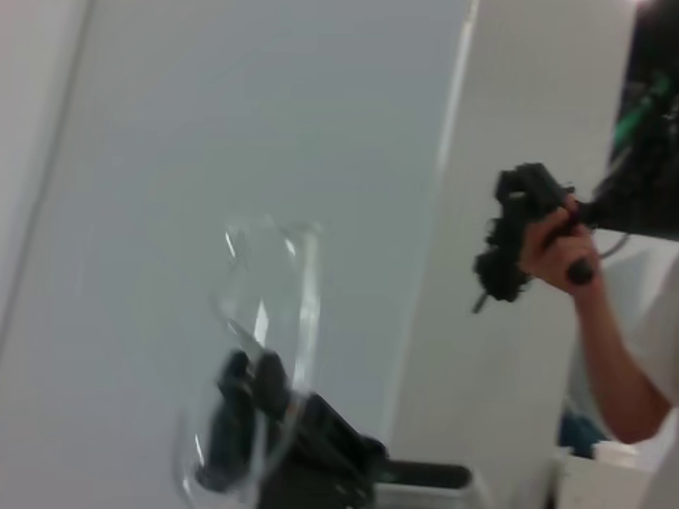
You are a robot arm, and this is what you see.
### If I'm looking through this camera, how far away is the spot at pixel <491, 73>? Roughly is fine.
79 inches.

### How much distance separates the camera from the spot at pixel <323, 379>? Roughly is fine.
33 inches.

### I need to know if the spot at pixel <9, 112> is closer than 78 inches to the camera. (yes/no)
Yes.

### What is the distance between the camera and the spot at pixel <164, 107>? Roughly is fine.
35 inches.

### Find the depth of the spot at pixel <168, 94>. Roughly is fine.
35 inches.

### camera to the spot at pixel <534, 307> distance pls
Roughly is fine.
75 inches.

